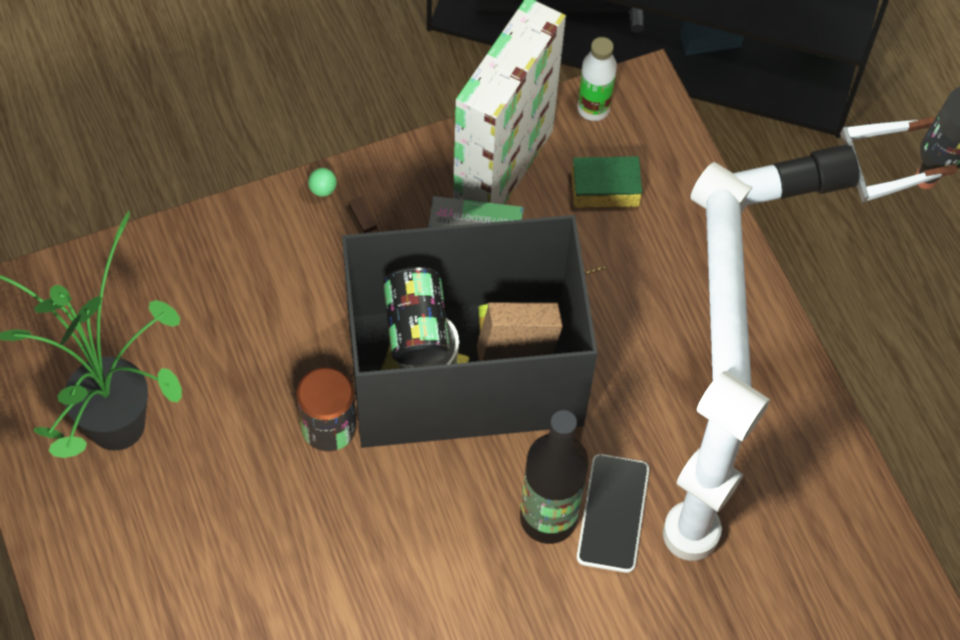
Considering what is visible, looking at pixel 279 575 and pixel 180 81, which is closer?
pixel 279 575

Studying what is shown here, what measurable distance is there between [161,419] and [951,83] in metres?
1.981

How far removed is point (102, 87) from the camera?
148.68 inches

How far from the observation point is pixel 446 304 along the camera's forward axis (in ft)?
8.592

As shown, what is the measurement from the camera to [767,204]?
369.2cm

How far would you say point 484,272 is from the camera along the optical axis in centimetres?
255.0

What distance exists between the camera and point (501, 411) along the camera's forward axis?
2.480 metres

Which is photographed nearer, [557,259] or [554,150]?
[557,259]

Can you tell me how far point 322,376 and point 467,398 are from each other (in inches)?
7.50

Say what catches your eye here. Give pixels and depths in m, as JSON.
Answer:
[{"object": "phone", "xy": [613, 513], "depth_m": 2.489}]

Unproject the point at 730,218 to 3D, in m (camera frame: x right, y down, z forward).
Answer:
(0.306, -0.124, 2.330)

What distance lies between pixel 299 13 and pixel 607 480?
1683 millimetres

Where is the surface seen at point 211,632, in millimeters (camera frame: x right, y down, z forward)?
(-339, 395, 2410)

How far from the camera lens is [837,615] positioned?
8.011ft

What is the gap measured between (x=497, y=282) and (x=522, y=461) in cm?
24.6

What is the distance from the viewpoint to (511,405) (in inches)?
97.12

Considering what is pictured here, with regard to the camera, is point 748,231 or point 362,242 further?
point 748,231

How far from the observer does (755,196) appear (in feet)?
7.834
